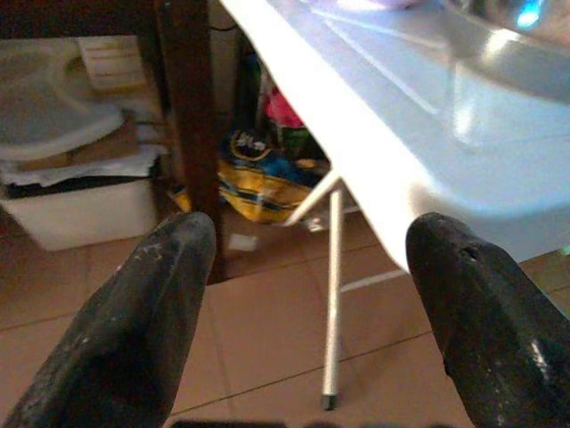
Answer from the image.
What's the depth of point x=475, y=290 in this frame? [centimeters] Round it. Approximately 7 centimeters.
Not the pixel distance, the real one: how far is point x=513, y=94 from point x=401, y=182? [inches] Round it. Approximately 4 inches.
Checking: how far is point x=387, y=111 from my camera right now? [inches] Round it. Approximately 7 inches.
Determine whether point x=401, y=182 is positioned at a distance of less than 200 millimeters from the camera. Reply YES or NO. YES.
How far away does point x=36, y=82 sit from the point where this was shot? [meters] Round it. Approximately 0.89 meters.
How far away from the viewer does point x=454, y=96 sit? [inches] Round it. Approximately 7 inches.
